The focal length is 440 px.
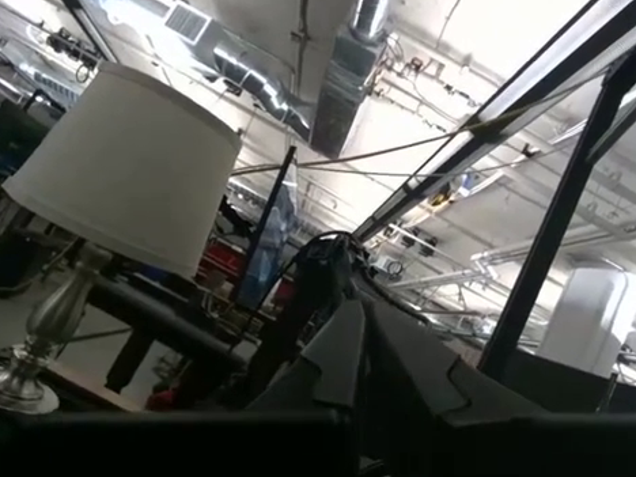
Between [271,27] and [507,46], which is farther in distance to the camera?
[271,27]

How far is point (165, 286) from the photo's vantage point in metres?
1.32

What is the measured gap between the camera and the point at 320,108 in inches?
135.65

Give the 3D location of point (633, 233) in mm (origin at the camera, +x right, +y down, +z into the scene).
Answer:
(1952, -33, 2654)

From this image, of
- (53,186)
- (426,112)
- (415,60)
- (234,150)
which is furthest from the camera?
(426,112)

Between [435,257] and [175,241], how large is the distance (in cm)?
461.0

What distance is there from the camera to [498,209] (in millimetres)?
3757

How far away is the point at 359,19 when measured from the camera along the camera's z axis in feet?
8.00

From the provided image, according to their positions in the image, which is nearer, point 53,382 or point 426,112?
point 53,382

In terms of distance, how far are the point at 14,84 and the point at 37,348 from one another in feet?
17.71

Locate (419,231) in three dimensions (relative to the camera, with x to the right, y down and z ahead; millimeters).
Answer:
(1126, -74, 4875)

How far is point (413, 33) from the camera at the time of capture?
8.740 ft

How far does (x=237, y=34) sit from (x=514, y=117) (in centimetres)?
247.1

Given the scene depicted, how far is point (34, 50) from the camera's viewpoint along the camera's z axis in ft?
15.44

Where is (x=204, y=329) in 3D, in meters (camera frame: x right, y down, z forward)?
(-0.295, 0.238, 1.150)

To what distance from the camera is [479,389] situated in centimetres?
6.3

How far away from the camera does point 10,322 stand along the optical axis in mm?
3371

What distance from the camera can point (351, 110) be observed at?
3241 millimetres

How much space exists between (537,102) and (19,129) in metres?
3.96

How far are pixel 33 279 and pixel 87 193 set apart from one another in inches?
168.69

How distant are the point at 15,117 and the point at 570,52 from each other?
160.99 inches

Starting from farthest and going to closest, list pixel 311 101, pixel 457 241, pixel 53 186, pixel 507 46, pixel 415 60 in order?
pixel 457 241
pixel 311 101
pixel 415 60
pixel 507 46
pixel 53 186

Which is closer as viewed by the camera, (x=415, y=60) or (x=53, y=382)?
(x=53, y=382)
